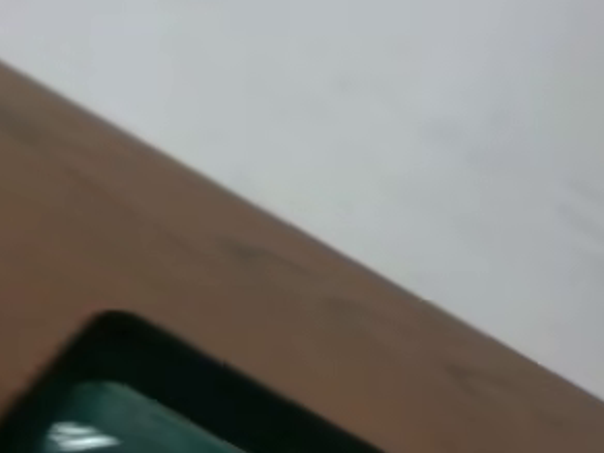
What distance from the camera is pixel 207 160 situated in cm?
60.8

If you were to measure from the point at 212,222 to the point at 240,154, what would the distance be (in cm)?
8.0

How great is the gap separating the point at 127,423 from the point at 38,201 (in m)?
0.193

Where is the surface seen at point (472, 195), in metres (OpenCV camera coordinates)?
(0.148, -0.026, 0.590)

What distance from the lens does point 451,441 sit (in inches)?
18.11

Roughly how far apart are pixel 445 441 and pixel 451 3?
331mm

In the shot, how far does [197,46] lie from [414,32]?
0.585ft

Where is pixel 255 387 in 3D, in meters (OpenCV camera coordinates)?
(-0.025, 0.085, 0.349)

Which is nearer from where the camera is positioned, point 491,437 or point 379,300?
point 491,437

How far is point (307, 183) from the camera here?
60.4cm

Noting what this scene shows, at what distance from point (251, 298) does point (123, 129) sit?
8.90 inches

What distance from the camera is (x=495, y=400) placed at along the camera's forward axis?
542 mm

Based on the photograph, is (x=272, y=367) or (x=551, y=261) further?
(x=551, y=261)

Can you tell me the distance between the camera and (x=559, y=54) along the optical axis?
0.540 metres

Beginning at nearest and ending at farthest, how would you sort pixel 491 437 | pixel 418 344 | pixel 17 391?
pixel 17 391, pixel 491 437, pixel 418 344

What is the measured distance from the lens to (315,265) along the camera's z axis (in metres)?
0.582

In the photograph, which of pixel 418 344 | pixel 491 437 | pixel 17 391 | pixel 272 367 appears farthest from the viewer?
pixel 418 344

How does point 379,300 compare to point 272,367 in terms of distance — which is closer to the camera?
point 272,367

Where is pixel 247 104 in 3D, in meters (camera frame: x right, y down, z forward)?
(-0.047, -0.104, 0.585)

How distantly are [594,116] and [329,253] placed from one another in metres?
0.249

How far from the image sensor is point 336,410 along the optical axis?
42.2cm

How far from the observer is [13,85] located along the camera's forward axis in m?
0.581

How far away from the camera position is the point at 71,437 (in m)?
0.302
